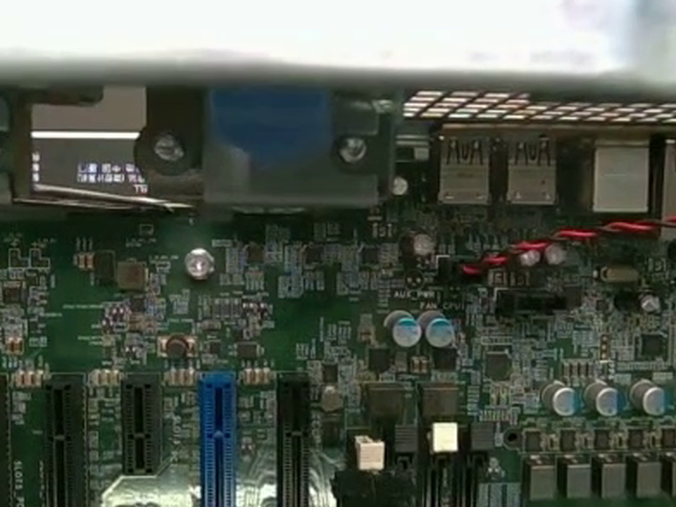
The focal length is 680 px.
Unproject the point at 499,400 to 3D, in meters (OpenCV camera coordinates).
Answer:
(0.046, 0.042, 0.194)

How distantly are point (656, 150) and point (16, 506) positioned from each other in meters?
0.192

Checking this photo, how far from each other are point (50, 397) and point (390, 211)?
10.3cm

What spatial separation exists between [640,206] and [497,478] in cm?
8.6

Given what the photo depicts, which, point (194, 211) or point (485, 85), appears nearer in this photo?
point (485, 85)

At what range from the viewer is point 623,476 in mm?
191

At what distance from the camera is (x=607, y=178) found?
0.543 feet

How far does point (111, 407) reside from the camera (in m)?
0.183

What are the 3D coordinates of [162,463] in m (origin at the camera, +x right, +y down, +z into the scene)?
(-0.048, 0.058, 0.185)

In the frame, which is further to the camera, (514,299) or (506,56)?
(514,299)

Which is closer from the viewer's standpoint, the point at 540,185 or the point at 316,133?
the point at 316,133

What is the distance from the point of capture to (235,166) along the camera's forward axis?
7.5 centimetres

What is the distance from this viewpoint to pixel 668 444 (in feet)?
0.651

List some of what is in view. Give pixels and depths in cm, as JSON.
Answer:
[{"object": "motherboard", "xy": [294, 304], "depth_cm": 18.7}]

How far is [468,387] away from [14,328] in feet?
0.412

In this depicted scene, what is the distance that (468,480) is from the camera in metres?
0.191

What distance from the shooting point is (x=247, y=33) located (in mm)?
35

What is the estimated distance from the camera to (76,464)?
0.180m
